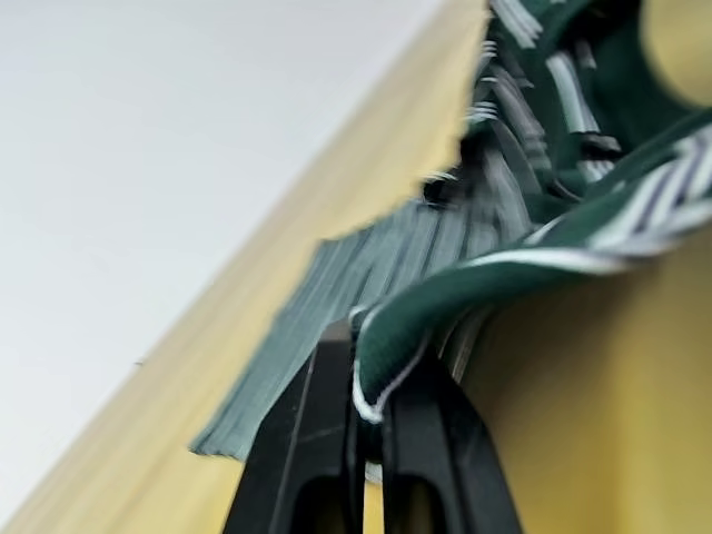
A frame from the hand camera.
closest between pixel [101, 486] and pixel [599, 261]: pixel [599, 261]
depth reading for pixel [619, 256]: 2.4 in
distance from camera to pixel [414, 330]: 2.6 in
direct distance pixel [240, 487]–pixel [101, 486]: 19.1 in
